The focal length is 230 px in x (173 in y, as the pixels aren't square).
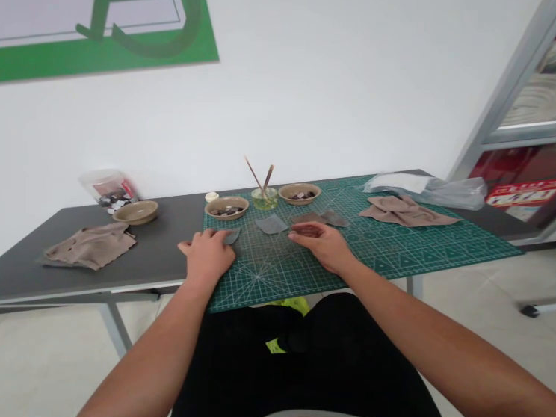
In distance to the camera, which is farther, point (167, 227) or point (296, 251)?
point (167, 227)

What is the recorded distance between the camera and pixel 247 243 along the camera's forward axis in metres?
0.509

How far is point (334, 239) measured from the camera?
16.53 inches

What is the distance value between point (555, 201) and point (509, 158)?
0.398 m

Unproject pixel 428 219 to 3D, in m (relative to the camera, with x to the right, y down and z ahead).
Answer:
(0.337, 0.032, 0.546)

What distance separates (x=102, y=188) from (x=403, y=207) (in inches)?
32.87

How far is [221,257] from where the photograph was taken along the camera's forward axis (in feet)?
1.344

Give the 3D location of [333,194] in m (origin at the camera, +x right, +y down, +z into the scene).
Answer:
(0.157, -0.053, 0.684)

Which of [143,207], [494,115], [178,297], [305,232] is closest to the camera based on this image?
[178,297]

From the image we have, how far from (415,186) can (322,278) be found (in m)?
0.429

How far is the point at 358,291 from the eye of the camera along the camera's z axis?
379mm

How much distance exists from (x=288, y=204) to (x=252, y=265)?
0.269m

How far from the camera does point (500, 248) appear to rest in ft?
1.524

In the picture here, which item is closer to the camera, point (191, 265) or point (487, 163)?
point (191, 265)

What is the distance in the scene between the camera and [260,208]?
25.06 inches

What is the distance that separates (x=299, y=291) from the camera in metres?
0.410

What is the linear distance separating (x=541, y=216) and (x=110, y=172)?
2.127 meters

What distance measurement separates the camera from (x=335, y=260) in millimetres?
403

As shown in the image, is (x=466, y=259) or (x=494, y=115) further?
(x=494, y=115)

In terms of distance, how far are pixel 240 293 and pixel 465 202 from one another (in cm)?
57.0

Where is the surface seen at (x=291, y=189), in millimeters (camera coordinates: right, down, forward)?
(35, -71, 659)

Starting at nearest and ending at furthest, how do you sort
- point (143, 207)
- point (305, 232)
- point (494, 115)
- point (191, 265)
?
point (191, 265) < point (305, 232) < point (143, 207) < point (494, 115)

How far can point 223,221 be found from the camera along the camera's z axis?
0.588m
